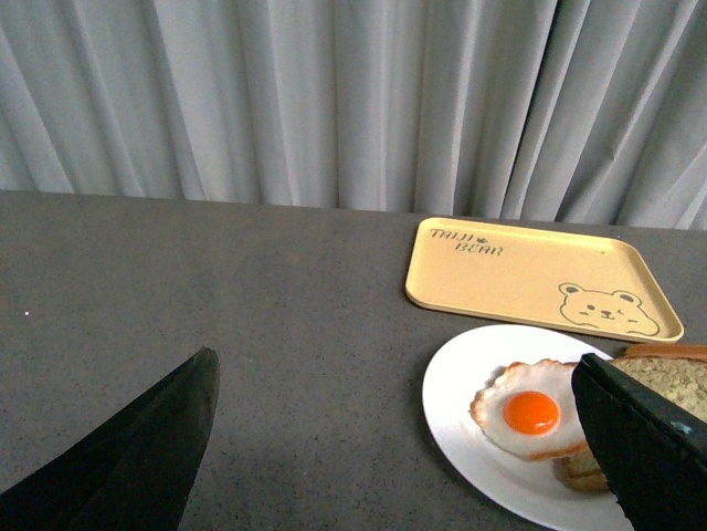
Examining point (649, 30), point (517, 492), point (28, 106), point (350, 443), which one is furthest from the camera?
point (28, 106)

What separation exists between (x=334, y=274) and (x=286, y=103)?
10.59 inches

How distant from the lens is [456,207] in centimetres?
74.6

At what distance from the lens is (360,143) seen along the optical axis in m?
0.667

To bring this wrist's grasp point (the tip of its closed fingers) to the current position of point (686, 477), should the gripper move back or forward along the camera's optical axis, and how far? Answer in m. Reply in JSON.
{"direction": "back", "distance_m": 0.032}

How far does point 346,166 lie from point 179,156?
0.877 ft

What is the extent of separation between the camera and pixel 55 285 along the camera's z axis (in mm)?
550

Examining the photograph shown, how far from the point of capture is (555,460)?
0.341 m

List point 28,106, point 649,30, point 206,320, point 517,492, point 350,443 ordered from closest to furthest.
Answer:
1. point 517,492
2. point 350,443
3. point 206,320
4. point 649,30
5. point 28,106

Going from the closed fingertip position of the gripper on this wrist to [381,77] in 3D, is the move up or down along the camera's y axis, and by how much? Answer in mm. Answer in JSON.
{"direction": "up", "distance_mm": 292}

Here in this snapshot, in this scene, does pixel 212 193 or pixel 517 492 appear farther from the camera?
pixel 212 193

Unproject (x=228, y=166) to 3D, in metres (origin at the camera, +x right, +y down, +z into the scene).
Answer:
(-0.210, -0.176, 0.738)

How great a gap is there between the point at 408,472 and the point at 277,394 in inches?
5.32

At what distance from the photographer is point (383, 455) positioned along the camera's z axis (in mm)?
350

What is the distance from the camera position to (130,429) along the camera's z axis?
0.072 meters

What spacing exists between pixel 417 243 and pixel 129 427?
576 mm

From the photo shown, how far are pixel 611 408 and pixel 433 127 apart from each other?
61.3 centimetres

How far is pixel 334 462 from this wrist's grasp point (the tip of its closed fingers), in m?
0.275

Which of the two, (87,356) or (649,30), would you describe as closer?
(87,356)

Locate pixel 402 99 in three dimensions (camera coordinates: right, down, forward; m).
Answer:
(0.073, -0.254, 0.648)

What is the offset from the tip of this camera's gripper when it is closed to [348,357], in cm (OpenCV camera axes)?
(-1.3, 6.5, 34.2)

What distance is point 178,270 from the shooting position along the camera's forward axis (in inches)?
22.95

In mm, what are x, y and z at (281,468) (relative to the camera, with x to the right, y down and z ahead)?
(-56, 152, 339)

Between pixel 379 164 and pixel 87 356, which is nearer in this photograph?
pixel 87 356

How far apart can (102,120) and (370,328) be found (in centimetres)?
54.6

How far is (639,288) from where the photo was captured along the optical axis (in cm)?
55.5

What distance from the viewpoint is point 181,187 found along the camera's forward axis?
74.7 cm
